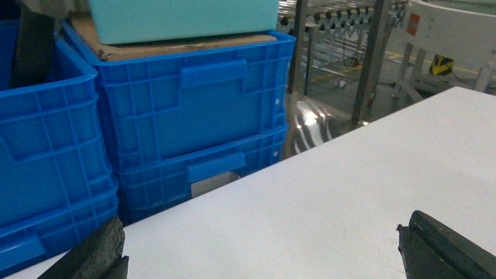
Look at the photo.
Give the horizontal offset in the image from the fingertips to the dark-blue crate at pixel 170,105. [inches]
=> Left by 3.9 in.
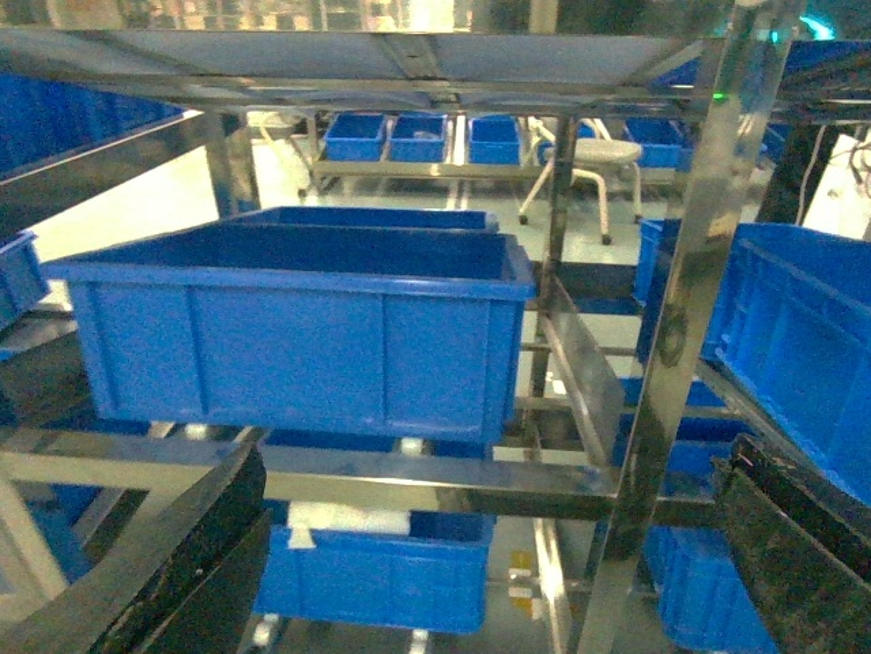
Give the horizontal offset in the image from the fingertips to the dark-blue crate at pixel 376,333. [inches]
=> Left by 2.9 in.
